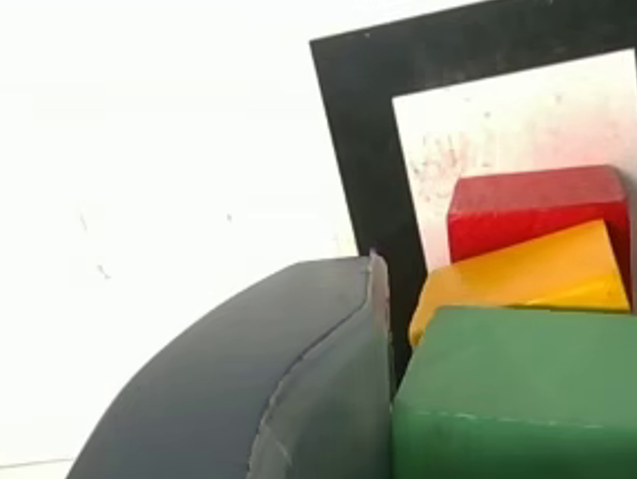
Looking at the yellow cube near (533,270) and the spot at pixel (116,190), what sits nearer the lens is the yellow cube near (533,270).
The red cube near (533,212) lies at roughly 191 millimetres from the camera.
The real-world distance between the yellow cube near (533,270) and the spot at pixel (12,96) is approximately 158 millimetres.
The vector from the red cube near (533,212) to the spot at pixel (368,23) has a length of 70 millimetres.
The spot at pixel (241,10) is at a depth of 233 millimetres.
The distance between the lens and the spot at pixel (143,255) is 259 millimetres.
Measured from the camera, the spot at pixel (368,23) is 227 millimetres away.
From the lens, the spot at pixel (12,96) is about 254 millimetres away.
